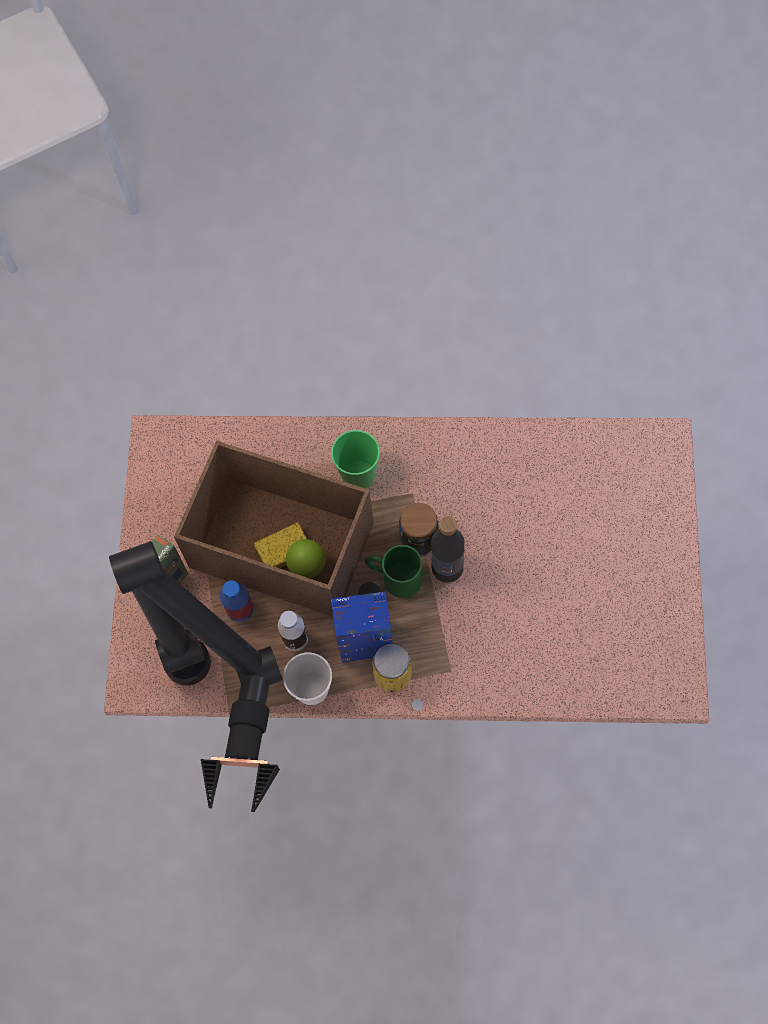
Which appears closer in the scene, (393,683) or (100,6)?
(393,683)

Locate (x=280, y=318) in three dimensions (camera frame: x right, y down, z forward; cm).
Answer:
(-28.7, -53.6, 396.6)

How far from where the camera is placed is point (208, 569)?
268.0cm

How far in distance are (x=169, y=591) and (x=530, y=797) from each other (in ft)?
4.747

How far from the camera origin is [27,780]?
3523 mm

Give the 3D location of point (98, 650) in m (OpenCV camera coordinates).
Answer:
(-0.725, 0.352, 3.637)

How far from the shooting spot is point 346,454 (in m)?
2.748

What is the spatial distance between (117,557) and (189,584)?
1.434ft

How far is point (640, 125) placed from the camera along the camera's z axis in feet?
13.623

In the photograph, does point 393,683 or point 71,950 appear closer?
point 393,683

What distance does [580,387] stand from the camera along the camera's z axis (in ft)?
12.646

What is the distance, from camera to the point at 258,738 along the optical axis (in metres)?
2.466

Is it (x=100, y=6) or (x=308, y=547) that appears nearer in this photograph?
(x=308, y=547)

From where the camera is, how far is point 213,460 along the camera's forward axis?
8.610 feet

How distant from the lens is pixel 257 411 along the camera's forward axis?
12.679 ft

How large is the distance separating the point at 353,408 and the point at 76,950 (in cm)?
153.9

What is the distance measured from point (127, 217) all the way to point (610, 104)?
144.1 centimetres
